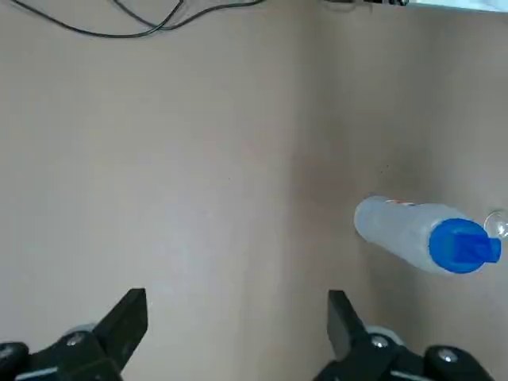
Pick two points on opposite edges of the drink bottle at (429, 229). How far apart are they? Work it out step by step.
Real size ≈ 8.7 cm
Endpoints: (414, 265), (440, 204)
Size in pixels = √((440 − 414)² + (265 − 204)²) = 66 px
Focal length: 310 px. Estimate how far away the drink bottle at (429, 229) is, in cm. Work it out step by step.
Depth = focal length × real size / size in pixels = 310 × 8.7 / 66 = 40.9 cm
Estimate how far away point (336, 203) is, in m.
0.58
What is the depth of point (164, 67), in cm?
56.8
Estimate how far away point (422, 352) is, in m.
0.60
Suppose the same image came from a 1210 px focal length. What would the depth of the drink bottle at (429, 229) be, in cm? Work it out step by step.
Depth = focal length × real size / size in pixels = 1210 × 8.7 / 66 = 159.5 cm
